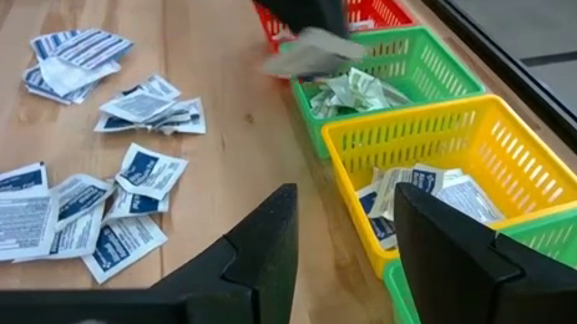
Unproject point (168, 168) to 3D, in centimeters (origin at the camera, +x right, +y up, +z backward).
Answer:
(-9.7, -0.5, -33.9)

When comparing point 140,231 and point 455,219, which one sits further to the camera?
point 140,231

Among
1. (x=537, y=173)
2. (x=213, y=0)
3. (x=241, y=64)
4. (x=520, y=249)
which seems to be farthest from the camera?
(x=213, y=0)

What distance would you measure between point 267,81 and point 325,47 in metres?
0.217

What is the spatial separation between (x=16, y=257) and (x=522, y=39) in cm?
246.3

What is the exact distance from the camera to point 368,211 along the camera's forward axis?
296mm

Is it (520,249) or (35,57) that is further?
(35,57)

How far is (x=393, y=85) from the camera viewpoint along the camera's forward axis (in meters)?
0.411

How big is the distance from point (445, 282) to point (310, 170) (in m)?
0.260

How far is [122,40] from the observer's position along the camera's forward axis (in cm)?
45.4

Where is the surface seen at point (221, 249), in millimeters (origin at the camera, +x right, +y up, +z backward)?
(-12, -15, -73)

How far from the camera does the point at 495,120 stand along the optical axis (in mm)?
312

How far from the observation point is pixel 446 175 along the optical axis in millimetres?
296

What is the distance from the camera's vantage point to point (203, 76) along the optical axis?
1.410 feet

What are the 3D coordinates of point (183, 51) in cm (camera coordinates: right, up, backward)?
(-11.8, 12.5, -46.1)

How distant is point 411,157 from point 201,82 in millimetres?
225

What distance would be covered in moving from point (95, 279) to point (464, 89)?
12.56 inches

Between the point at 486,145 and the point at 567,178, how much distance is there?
0.075m

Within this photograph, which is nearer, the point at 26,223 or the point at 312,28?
the point at 312,28

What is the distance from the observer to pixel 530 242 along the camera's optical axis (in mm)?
246

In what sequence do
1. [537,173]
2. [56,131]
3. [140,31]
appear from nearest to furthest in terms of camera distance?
[537,173] < [56,131] < [140,31]

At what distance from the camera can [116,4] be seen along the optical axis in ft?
1.764

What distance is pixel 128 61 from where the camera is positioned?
448 millimetres
